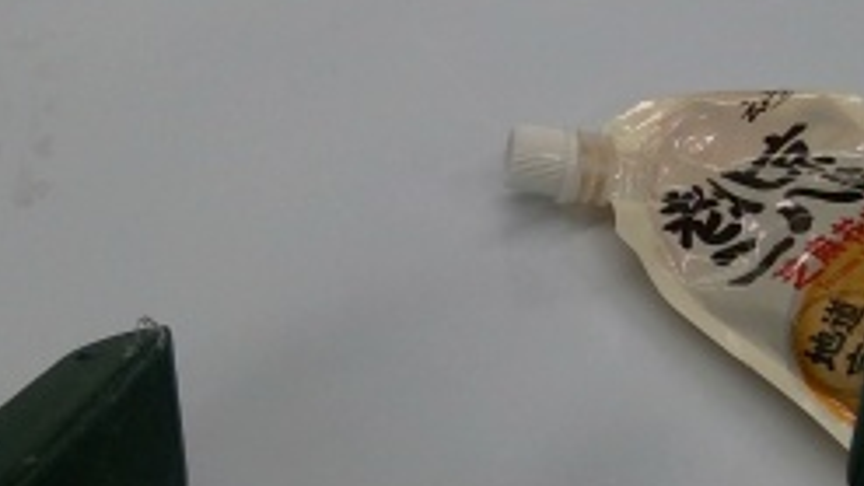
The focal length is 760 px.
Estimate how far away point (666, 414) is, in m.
0.169
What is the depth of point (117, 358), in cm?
8.3
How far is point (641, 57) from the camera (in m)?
0.249
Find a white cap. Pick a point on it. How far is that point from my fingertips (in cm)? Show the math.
Where the fingertips would meet: pixel (499, 365), depth ≈ 11.4 cm
White cap: pixel (543, 173), depth ≈ 19.7 cm
Forward = object depth − fingertip depth = 19.7 − 11.4 = 8.3 cm
Right of the fingertips ≈ 1.9 cm
Down from the fingertips ≈ -4.4 cm
Total distance = √(forward² + right² + down²) = √(8.3² + 1.9² + (-4.4)²) = 9.6 cm
